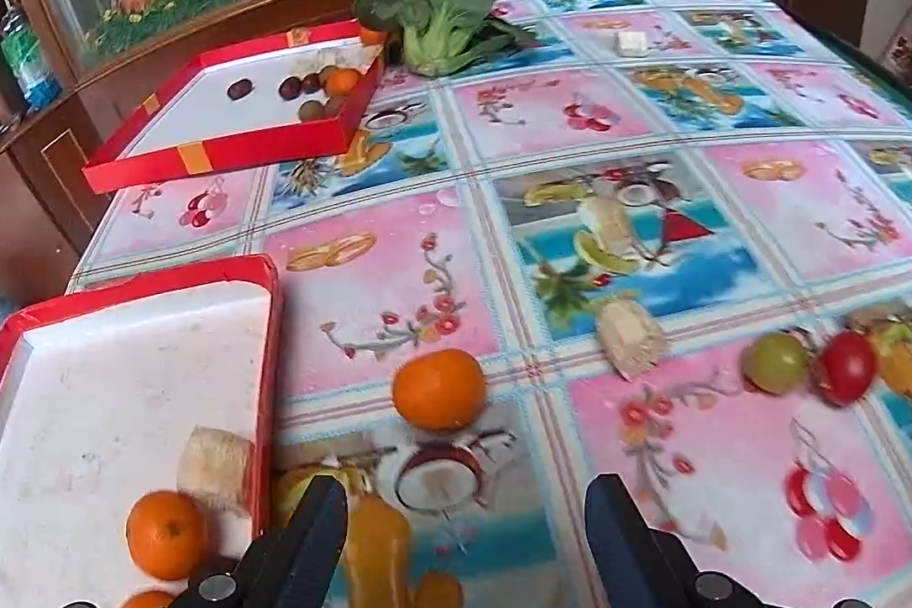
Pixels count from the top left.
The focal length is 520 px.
Q1. Which way, right or left, would the orange at (437,389) travel in the picture if someone kicked it straight at the small pale block at (632,44)?
A) left B) right
A1. B

Q2. From the camera's view, does putting your hand on the left side of the orange at (437,389) and pushing move the orange at (437,389) toward the small pale block at (632,44)?
A) no B) yes
A2. B

Q3. A shout from the camera bounces off each object. Which of the small pale block at (632,44) or the orange at (437,389) sends its echo back quicker?
A) the small pale block B) the orange
A3. B

Q4. If you rotated this photo by 180 degrees, would the orange at (437,389) be the higher of the two, compared with the small pale block at (632,44)?
A) yes B) no
A4. A

